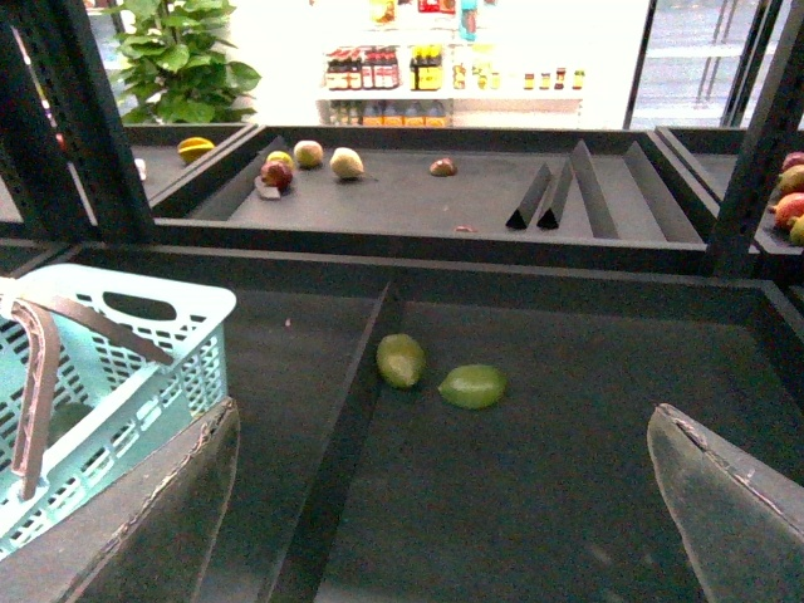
Find the distance between the basket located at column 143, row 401 and the camera.
0.443 m
In the photo, does the basket appear to the left of the hand? Yes or no?
Yes
